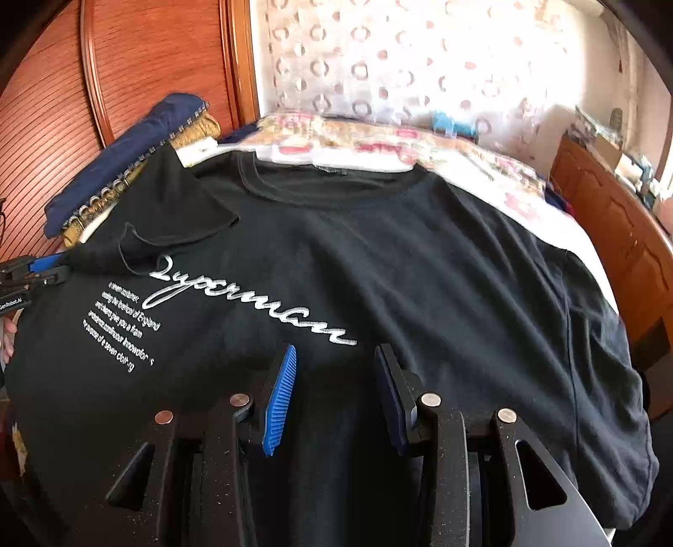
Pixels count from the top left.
Question: How far away does pixel (x=216, y=416) sit from the point where this was shot in centimeters?
Answer: 6.7

Question: Say the depth of pixel (x=361, y=201). (Unit: centimeters)
Answer: 20.2

Question: Estimate depth: pixel (x=424, y=291). (Unit: centimeters)
Answer: 14.2

Question: closest to cam between pixel (x=477, y=368) and pixel (x=355, y=69)?
Answer: pixel (x=477, y=368)

